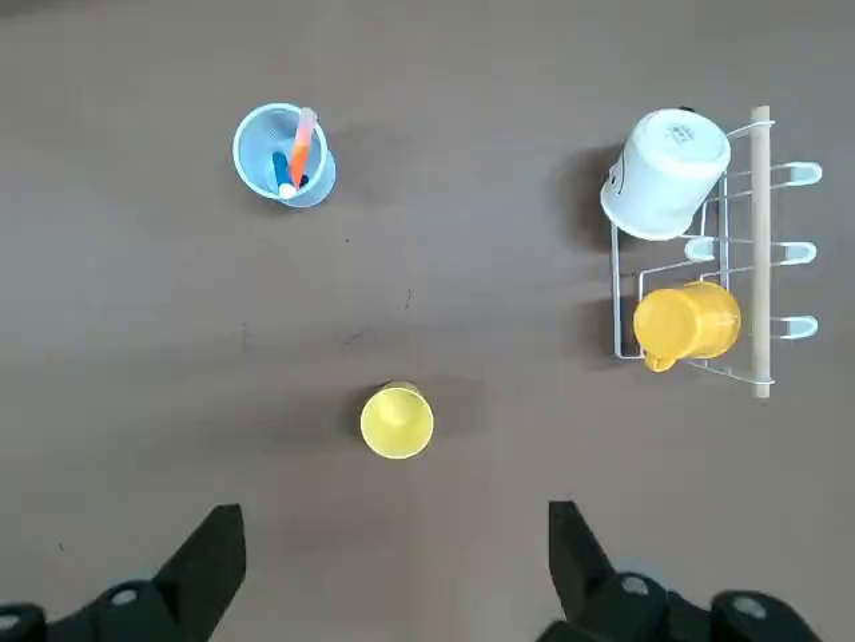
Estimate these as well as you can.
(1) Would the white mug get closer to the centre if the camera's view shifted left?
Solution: no
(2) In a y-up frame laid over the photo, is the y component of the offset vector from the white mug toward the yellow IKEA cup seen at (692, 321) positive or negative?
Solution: negative
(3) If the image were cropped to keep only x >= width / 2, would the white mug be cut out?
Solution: no
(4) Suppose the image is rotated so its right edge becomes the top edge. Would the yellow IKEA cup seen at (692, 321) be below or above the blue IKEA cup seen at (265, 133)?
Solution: above
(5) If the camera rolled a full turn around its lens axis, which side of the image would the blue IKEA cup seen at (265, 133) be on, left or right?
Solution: left
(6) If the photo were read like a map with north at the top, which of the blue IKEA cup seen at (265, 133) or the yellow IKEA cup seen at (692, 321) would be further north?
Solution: the blue IKEA cup
